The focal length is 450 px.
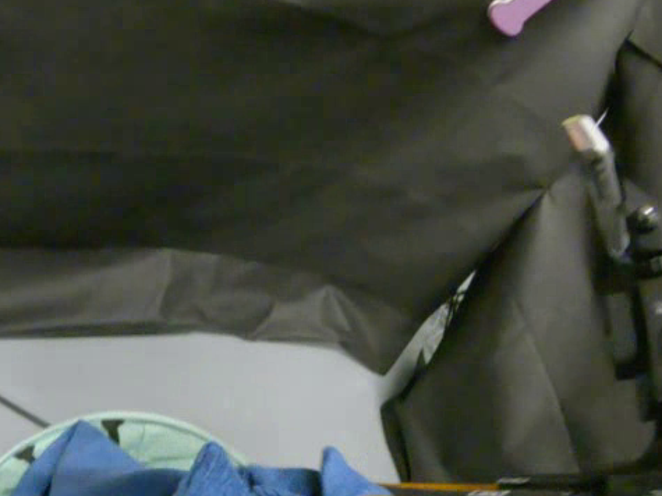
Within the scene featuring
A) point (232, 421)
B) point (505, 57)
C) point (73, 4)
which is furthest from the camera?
point (232, 421)

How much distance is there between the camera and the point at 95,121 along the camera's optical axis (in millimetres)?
523

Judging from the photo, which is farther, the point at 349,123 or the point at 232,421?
the point at 232,421

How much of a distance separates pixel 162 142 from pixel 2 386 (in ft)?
2.29

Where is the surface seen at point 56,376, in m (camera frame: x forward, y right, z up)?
(0.819, -0.607, -0.324)

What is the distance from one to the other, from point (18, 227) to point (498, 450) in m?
1.23

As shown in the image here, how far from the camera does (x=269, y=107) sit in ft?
2.04

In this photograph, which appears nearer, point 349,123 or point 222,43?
point 222,43

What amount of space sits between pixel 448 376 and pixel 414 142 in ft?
2.47

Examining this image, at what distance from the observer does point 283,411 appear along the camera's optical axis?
1.08 metres

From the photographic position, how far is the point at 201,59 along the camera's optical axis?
51.8 centimetres

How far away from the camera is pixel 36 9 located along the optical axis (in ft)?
1.19

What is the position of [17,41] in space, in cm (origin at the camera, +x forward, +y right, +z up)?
(38.0, -33.1, 30.4)

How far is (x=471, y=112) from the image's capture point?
69.8 cm

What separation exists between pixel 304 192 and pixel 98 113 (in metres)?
0.38

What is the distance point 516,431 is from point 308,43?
1.06 m

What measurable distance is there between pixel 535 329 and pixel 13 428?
4.089 feet

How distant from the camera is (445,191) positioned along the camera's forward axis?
81.1 centimetres

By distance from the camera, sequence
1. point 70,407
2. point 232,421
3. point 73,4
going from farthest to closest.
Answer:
point 232,421 > point 70,407 > point 73,4

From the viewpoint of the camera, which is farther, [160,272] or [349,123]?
[160,272]

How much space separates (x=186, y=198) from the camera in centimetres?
69.9

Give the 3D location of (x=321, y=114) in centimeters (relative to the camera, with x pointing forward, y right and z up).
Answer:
(66.1, -0.3, 23.1)

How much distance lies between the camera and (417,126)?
2.331 ft
